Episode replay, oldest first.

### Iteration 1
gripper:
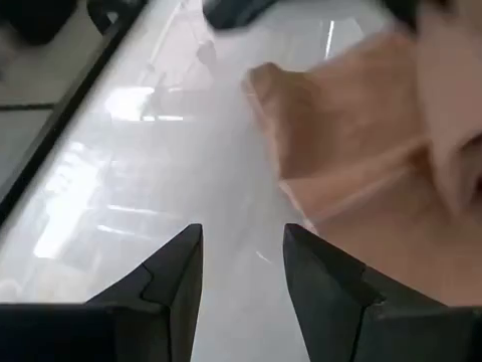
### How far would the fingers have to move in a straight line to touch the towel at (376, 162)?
6.3 inches


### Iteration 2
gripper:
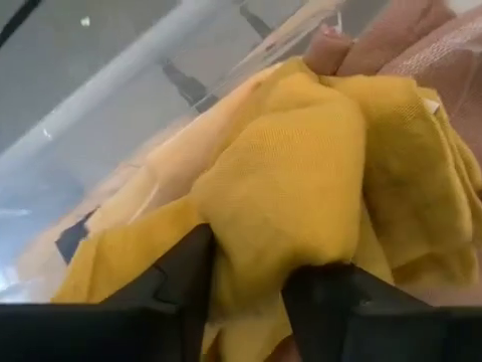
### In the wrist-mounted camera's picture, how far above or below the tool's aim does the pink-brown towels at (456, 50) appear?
2.4 inches up

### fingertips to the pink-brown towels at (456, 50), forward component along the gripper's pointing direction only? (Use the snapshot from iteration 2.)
1.0 inches

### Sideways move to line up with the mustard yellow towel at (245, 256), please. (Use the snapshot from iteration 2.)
0.1 inches to the left

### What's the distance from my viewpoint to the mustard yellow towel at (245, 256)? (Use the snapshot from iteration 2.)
3.4 inches

